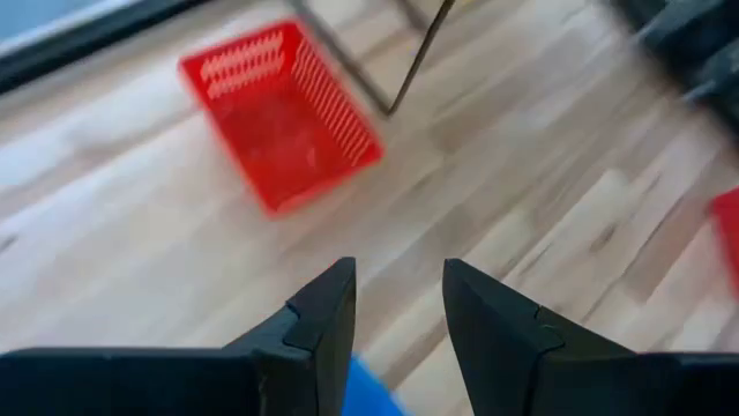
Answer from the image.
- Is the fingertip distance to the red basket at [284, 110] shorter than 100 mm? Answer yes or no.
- no
